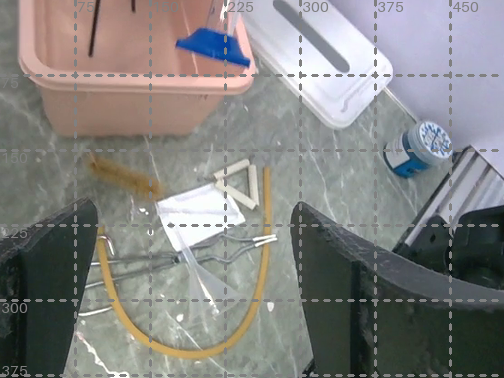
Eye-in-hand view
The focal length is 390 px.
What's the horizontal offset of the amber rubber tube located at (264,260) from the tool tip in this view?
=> right: 7.0 centimeters
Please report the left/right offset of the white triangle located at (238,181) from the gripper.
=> right: 4.0 centimeters
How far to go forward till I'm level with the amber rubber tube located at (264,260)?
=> roughly 12.2 centimeters
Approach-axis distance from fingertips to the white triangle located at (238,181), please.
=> roughly 21.5 centimeters
